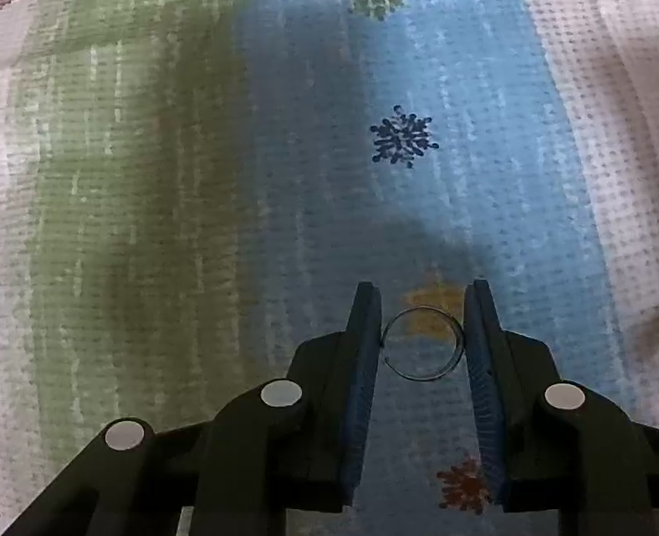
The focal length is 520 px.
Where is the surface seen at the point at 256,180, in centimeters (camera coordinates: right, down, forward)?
(-2.5, -2.9, 17.3)

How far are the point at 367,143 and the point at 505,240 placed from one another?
5.7 centimetres

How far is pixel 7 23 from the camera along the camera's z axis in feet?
0.64

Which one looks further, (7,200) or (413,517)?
(7,200)

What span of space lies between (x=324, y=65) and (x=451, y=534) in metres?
0.17

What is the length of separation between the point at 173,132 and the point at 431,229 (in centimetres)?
9.9

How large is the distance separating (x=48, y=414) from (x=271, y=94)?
0.14 meters

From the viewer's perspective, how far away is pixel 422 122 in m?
0.17

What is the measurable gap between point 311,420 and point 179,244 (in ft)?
0.36

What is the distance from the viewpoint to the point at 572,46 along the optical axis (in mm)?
166

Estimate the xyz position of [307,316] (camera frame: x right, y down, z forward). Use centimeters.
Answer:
(-0.7, 1.5, 16.3)

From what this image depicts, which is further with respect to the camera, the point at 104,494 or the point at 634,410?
the point at 634,410

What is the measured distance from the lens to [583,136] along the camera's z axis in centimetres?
16.0

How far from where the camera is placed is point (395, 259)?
164 millimetres

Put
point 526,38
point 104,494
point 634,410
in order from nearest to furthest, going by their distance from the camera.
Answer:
point 104,494 < point 634,410 < point 526,38

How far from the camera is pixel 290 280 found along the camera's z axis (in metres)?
0.17

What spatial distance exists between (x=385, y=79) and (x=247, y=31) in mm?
58

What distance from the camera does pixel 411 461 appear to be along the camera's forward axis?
15.3 centimetres

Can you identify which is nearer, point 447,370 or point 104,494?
point 104,494

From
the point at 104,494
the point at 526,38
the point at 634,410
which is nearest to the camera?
the point at 104,494

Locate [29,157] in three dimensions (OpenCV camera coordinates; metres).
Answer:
(-0.124, -0.038, 0.181)

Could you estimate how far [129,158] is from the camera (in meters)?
0.18

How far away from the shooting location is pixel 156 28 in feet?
0.61
